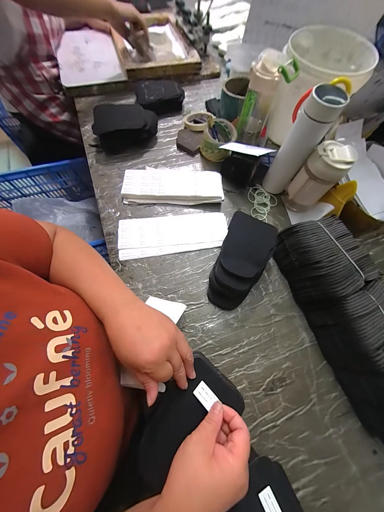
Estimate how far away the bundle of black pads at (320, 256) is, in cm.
40.1
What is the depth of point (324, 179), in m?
0.411
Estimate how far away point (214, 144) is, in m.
0.507
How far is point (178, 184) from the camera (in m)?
0.497
